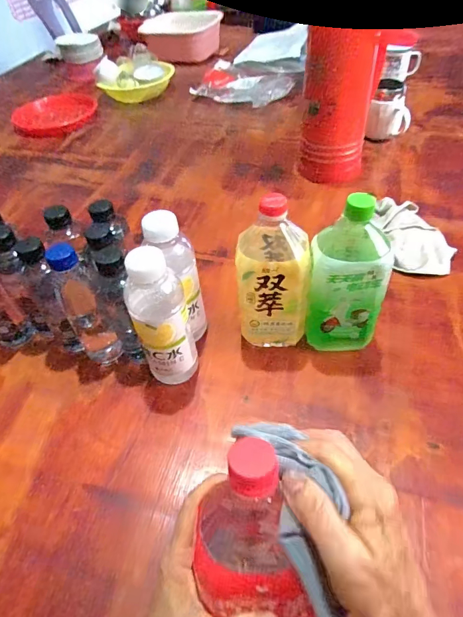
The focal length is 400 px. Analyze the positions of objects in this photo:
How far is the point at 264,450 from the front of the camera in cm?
24.3

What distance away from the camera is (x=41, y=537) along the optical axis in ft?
1.35

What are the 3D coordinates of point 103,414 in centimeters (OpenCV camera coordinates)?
(-16.2, 13.4, 50.2)

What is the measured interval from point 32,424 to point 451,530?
19.37 inches

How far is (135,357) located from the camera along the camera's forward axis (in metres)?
0.57

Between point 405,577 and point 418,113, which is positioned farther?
point 418,113

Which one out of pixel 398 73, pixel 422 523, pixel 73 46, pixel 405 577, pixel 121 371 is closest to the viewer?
pixel 405 577

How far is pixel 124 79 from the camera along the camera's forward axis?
1.25 meters

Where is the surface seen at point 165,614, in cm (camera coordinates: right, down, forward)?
(-4.5, 20.8, 26.9)

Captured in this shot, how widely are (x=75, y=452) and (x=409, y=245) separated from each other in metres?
0.58

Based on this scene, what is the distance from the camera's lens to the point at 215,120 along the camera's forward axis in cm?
110.7

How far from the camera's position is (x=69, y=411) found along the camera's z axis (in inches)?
20.02

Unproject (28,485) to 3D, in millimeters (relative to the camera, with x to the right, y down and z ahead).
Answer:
(-234, 203, 454)

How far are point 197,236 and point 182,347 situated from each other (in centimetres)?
31.0

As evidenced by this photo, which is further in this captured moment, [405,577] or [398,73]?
[398,73]

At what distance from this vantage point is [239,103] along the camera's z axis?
1.14m

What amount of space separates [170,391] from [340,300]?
9.66 inches

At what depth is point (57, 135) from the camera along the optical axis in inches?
44.99

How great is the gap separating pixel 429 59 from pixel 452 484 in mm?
1224

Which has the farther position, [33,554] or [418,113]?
[418,113]

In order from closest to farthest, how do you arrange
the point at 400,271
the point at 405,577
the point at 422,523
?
the point at 405,577, the point at 422,523, the point at 400,271

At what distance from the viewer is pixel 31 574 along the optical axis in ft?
1.28

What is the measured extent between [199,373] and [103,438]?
143mm
